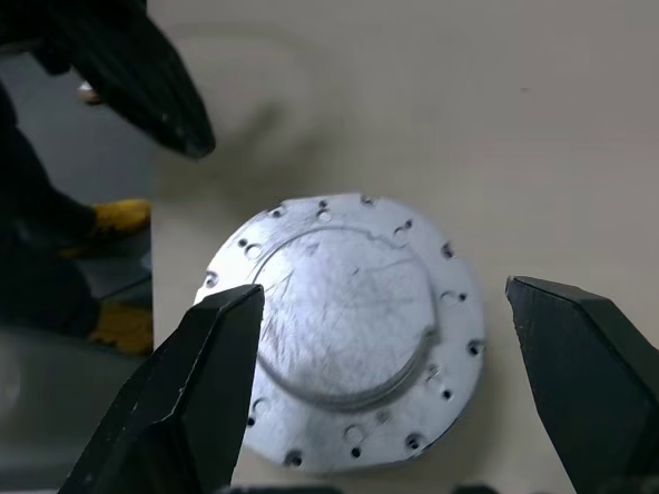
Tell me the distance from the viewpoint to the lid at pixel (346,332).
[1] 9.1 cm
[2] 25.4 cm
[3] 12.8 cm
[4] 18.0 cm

3

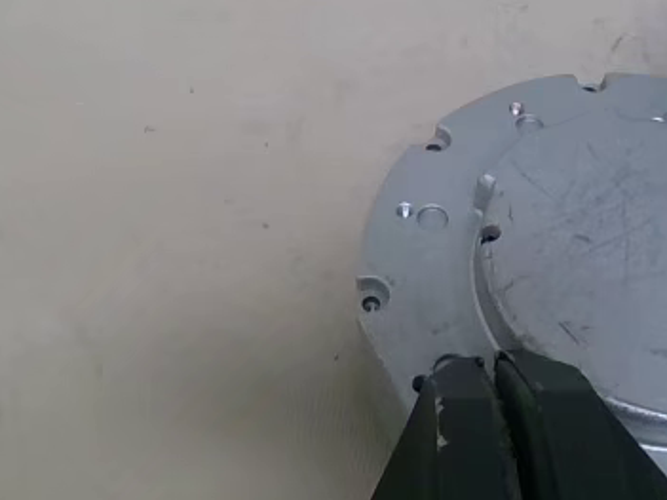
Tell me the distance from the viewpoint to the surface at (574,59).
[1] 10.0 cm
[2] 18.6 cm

2

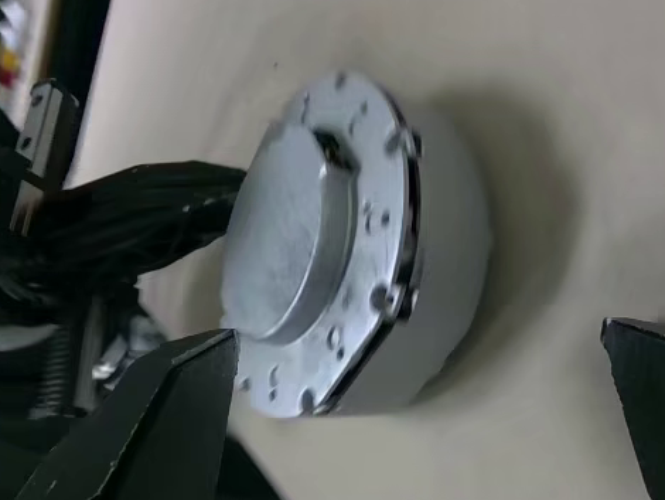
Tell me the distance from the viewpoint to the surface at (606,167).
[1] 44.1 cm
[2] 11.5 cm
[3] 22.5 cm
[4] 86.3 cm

2

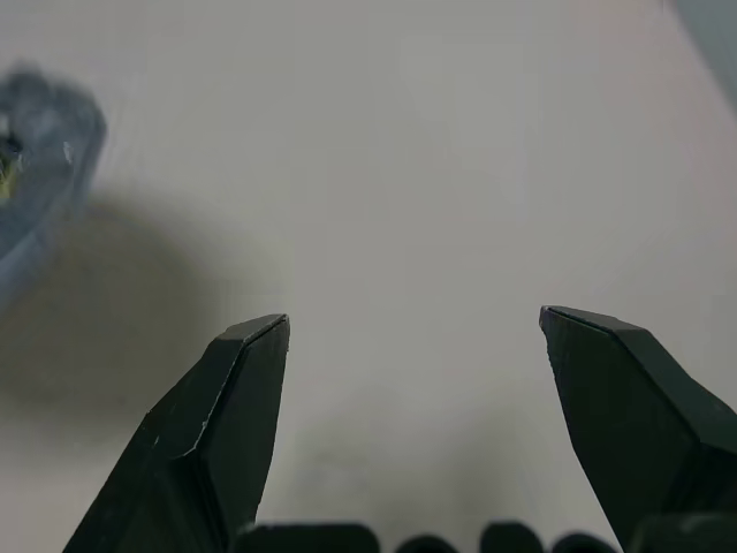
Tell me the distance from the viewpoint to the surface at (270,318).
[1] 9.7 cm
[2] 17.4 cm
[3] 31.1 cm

1

